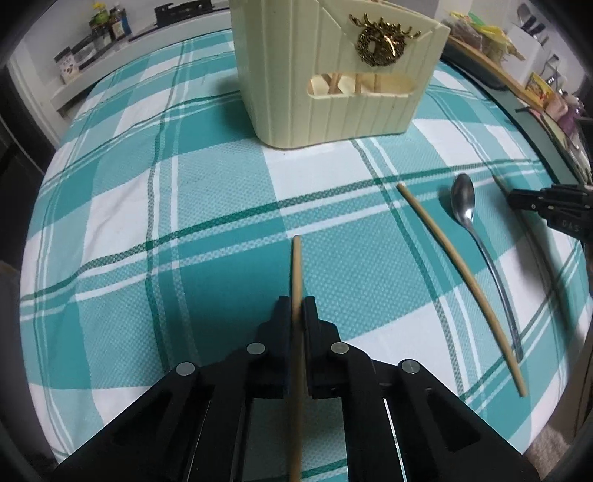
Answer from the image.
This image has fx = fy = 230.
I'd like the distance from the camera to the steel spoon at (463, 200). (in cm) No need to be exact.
The range from the camera to the steel spoon at (463, 200) is 14 cm.
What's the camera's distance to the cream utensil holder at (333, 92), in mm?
The cream utensil holder at (333, 92) has a depth from the camera of 134 mm.
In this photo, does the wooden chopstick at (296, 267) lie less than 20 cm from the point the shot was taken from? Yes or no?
Yes
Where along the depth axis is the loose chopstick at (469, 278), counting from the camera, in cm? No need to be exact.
The camera sees the loose chopstick at (469, 278) at a depth of 13 cm.
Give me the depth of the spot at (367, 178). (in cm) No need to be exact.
The spot at (367, 178) has a depth from the camera of 16 cm.
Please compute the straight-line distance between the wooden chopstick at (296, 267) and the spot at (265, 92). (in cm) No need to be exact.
From the wooden chopstick at (296, 267) to the spot at (265, 92) it is 12 cm.
